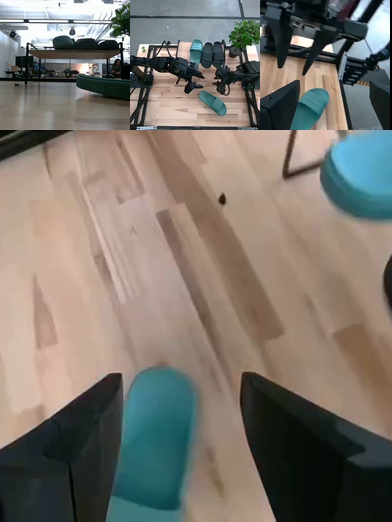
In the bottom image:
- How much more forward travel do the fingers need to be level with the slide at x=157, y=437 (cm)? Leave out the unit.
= 21.7
